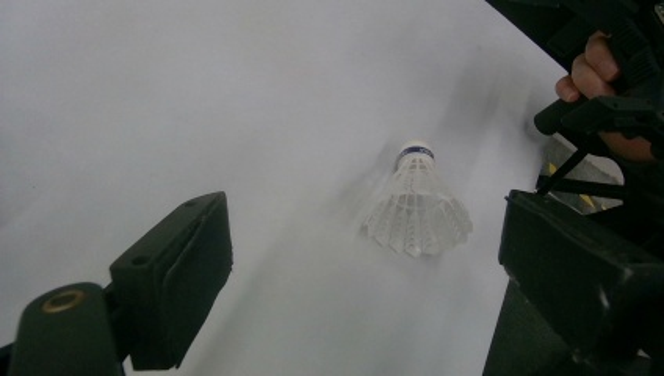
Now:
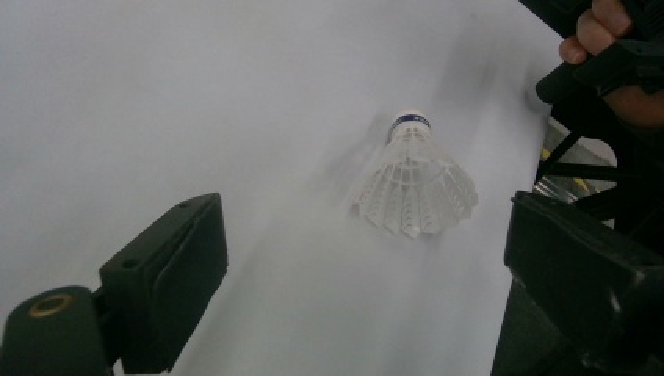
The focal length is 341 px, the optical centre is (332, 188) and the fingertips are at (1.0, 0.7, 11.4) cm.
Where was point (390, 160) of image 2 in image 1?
[396, 191]
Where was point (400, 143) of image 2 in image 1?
[406, 174]
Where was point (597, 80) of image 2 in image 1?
[580, 127]
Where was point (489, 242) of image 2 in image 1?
[482, 263]
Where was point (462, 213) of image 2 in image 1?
[459, 238]
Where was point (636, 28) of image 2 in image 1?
[623, 76]
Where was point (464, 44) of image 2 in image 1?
[469, 75]
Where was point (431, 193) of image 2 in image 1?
[432, 218]
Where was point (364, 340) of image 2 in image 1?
[365, 346]
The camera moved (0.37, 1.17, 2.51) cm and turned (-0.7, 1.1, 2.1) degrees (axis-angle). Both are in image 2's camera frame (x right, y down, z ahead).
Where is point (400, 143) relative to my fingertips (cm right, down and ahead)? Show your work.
Same point in image 1: (406, 174)
Lens distortion: small
Without the rotation = (406, 174) rotated by (0.7, -1.1, -2.1) degrees = (399, 167)
Shift in y = 167 - 143 = 24 px
Pixels from centre = 167 - 188 = -21 px
Depth = (focal length * move down - pixels from centre * move ahead) / shift = (341 * 1.17 - (-21) * 2.51) / 24 = (398.97 - (-52.71)) / 24 = 451.68 / 24 = 18.8 cm
Right of the camera = (x - centre x) * depth / focal length = (400 - 332) * 18.8 / 341 = 3.7 cm
Down from the camera = (y - centre y) * depth / focal length = (143 - 188) * 18.8 / 341 = -2.5 cm
From the fingertips = (right, down, depth) - fingertips = (3.7, -2.5, 18.8) - (1.0, 0.7, 11.4) = (2.7, -3.2, 7.4) cm
Between the fingers? no
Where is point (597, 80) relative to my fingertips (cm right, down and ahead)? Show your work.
Same point in image 1: (580, 127)
Lens distortion: small
Without the rotation = (580, 127) rotated by (0.7, -1.1, -2.1) degrees = (568, 115)
Shift in y = 115 - 80 = 35 px
Pixels from centre = 115 - 188 = -73 px
Depth = (focal length * move down - pixels from centre * move ahead) / shift = (341 * 1.17 - (-73) * 2.51) / 35 = (398.97 - (-183.23)) / 35 = 582.2 / 35 = 16.6 cm
Right of the camera ~ 13.1 cm
Down from the camera ~ -5.3 cm
From the fingertips = (right, down, depth) - fingertips = (13.1, -5.3, 16.6) - (1.0, 0.7, 11.4) = (12.1, -6.0, 5.2) cm
Between the fingers? no
